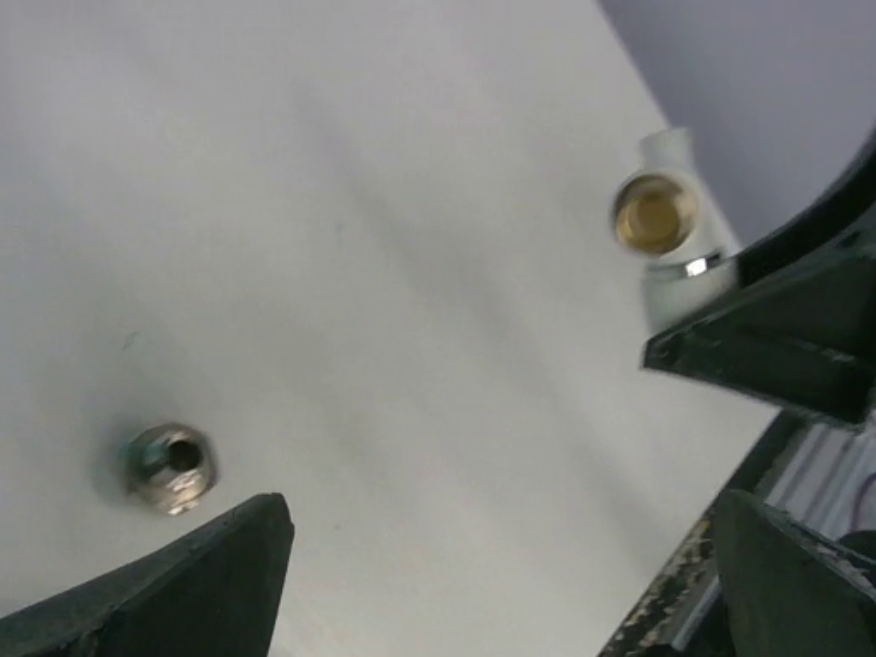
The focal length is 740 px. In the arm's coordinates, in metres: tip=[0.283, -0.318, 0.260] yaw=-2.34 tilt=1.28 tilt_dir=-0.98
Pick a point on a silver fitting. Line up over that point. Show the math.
Silver fitting: at (168, 454)
Going straight down, the gripper lands at: (204, 600)
Offset right in the image ≈ -0.032 m
Offset up in the image ≈ 0.054 m
Image right, in the arm's axes = (cos(yaw), sin(yaw)) = (cos(-2.34), sin(-2.34)) = (-0.696, -0.718)
Image up, in the arm's axes = (-sin(yaw), cos(yaw)) = (0.718, -0.696)
Move = offset right × image right + offset up × image up = -0.032 × (-0.696, -0.718) + 0.054 × (0.718, -0.696) = (0.061, -0.015) m
New position = tip + move = (0.283, -0.318) + (0.061, -0.015) = (0.344, -0.333) m
Distance to move = √(0.061² + (-0.015)²) = 0.063 m
Lined up before the move (within 0.02 m)? 0.063 ≥ 0.02, so no
